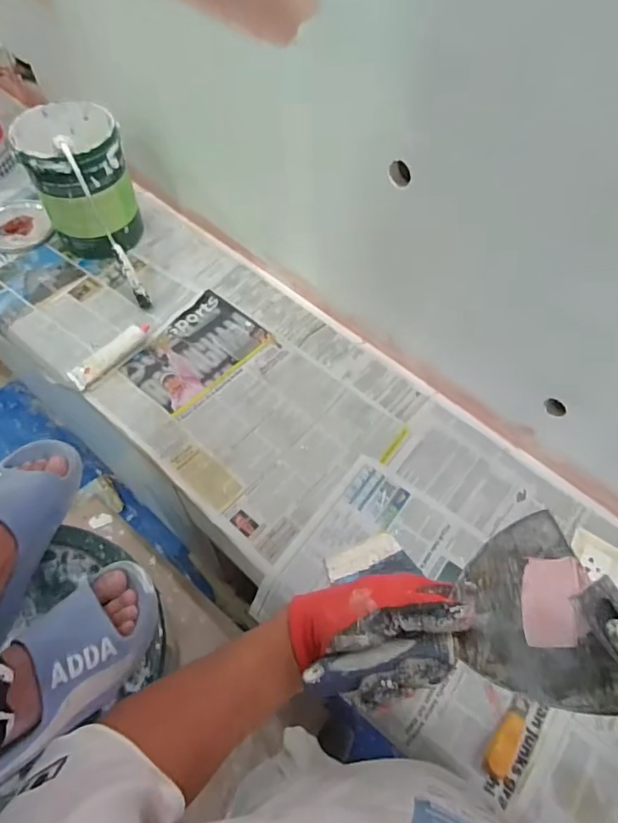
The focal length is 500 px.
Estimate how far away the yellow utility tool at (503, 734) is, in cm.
60.0
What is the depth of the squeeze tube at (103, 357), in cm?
85.0
